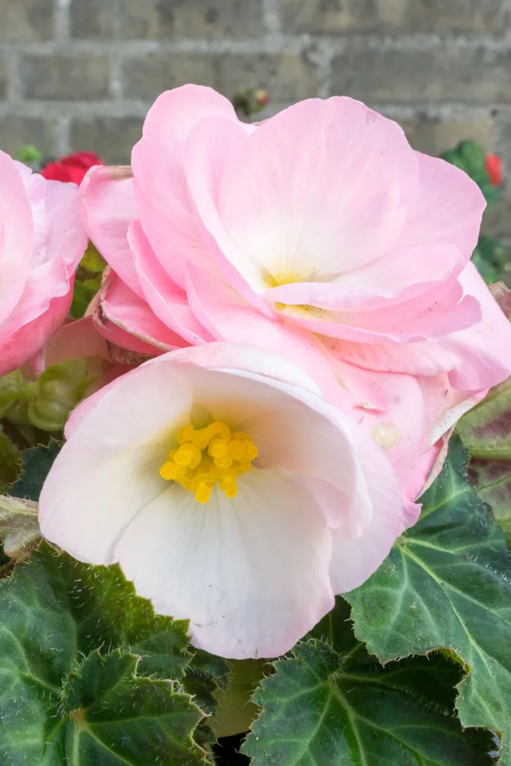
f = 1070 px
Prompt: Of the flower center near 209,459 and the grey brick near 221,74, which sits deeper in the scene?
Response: the grey brick

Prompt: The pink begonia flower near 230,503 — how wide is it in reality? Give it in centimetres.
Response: 7.7 centimetres

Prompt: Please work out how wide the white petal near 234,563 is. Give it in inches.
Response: 2.0 inches

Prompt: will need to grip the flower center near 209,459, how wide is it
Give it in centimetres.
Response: 2.4 centimetres

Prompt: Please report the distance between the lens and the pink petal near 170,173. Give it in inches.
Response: 9.6 inches

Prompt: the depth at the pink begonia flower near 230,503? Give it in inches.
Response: 10.4 inches

